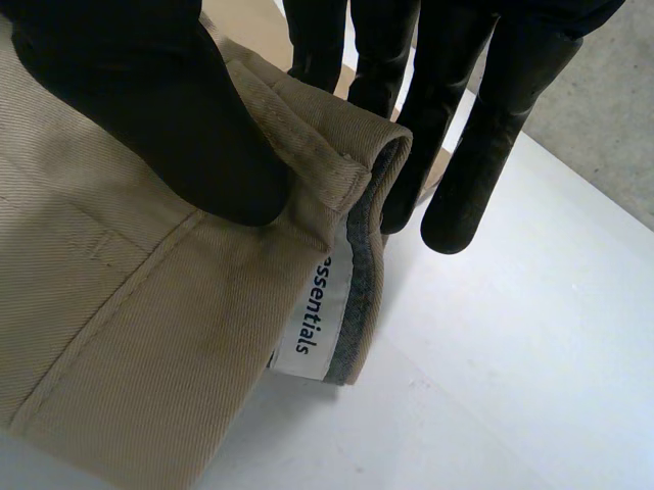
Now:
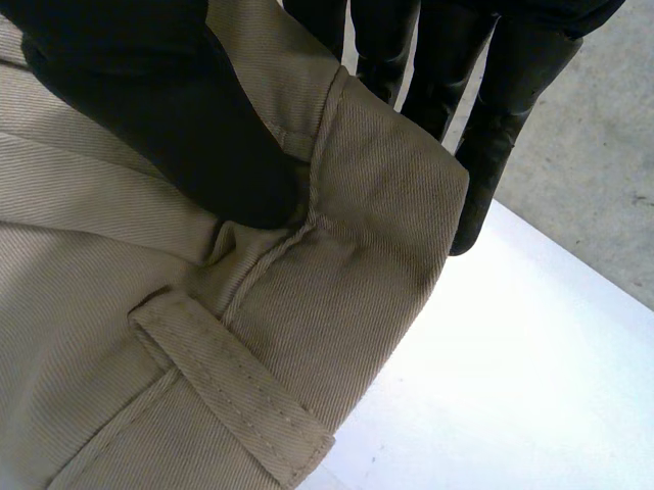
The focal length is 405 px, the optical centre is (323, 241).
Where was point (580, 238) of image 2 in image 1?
[599, 166]
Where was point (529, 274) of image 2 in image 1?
[538, 190]
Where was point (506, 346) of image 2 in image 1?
[500, 238]
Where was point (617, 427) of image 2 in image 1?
[594, 311]
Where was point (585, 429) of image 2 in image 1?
[561, 306]
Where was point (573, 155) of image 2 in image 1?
[601, 79]
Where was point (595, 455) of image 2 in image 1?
[565, 324]
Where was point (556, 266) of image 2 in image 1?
[568, 189]
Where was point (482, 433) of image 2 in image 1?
[464, 290]
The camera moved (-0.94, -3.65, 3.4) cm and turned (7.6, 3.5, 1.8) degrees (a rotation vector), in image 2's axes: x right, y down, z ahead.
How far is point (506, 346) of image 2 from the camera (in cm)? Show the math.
In image 1: (500, 238)
Lens distortion: small
Corrected for the turn = (500, 238) rotated by (-7.6, -3.5, -1.8) degrees = (473, 286)
Shift in y = 286 − 346 = -60 px
Pixels from centre = 286 − 241 = 45 px
Depth = (focal length × move down − pixels from centre × move ahead) / shift = (405 × (-3.65) − 45 × 3.4) / (-60) = (-1478.25 − 153) / (-60) = -1631.25 / (-60) = 27.2 cm
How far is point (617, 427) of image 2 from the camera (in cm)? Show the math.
In image 1: (594, 311)
Lens distortion: small
Corrected for the turn = (594, 311) rotated by (-7.6, -3.5, -1.8) degrees = (570, 356)
Shift in y = 356 − 427 = -71 px
Pixels from centre = 356 − 241 = 115 px
Depth = (focal length × move down − pixels from centre × move ahead) / shift = (405 × (-3.65) − 115 × 3.4) / (-71) = (-1478.25 − 391) / (-71) = -1869.25 / (-71) = 26.3 cm
